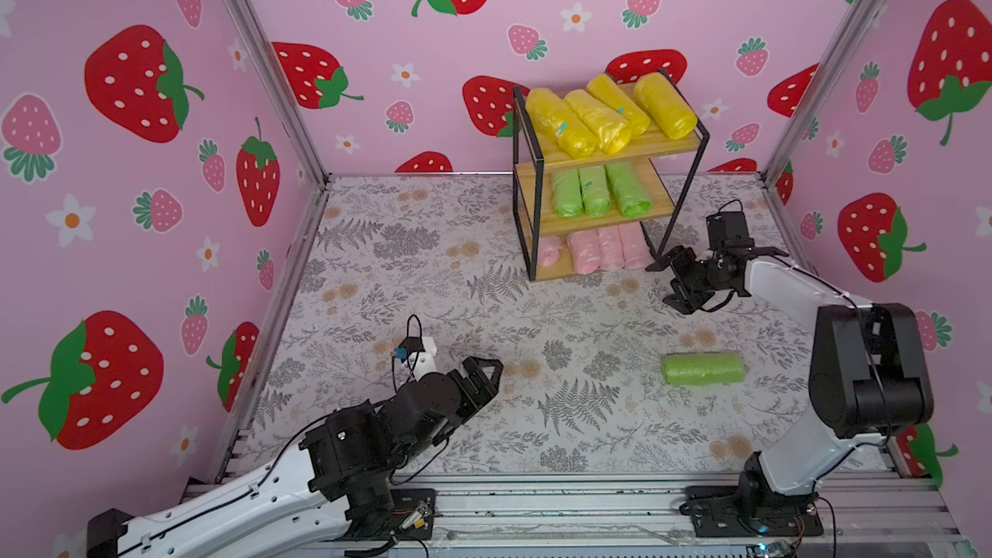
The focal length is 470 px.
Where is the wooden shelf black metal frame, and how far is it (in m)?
(602, 214), 0.914 m
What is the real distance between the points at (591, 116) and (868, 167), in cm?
58.0
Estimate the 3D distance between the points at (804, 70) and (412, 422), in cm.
106.5
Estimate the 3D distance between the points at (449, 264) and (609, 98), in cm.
50.5
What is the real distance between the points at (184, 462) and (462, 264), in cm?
58.8
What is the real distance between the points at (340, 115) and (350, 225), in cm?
26.2
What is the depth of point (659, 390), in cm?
88.1
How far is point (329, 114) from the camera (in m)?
1.12
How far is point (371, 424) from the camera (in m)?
0.58
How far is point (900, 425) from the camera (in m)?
0.49
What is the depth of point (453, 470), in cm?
79.8
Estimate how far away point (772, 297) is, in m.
0.64
